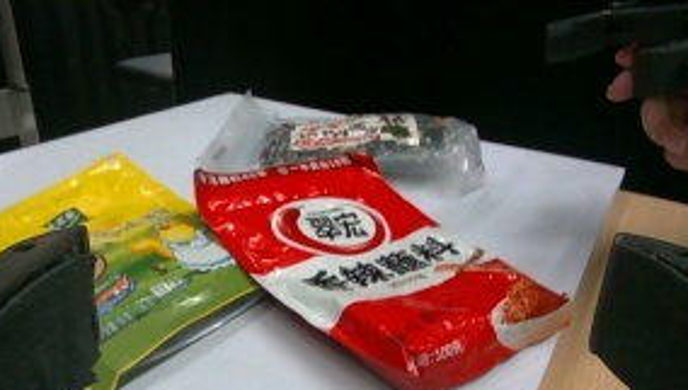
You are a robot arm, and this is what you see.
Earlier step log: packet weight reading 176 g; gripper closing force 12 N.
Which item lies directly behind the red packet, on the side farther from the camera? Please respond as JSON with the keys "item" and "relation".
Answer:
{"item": "clear plastic package with dark contents", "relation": "behind the red packet"}
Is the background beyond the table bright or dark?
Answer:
The background beyond the table is mostly dark.
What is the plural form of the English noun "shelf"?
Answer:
The plural form of "shelf" is "shelves".
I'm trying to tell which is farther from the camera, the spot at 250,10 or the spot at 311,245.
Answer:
I'd go with the spot at 250,10.
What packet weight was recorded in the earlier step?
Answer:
The recorded packet weight was 176 g.
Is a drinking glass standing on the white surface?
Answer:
No, there is no drinking glass on the white surface.
